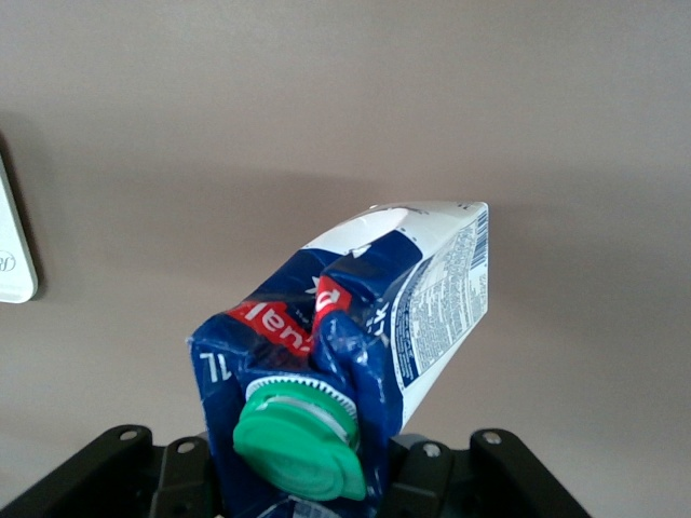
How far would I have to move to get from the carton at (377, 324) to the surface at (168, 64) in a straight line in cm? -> 36.4
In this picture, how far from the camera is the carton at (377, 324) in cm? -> 10.9
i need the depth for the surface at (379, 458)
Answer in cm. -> 10.1
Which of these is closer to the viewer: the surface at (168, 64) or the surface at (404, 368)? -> surface at (404, 368)
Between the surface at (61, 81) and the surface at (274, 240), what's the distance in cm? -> 25.0
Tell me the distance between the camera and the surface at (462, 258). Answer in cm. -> 19.2
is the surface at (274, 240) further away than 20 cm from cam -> Yes.
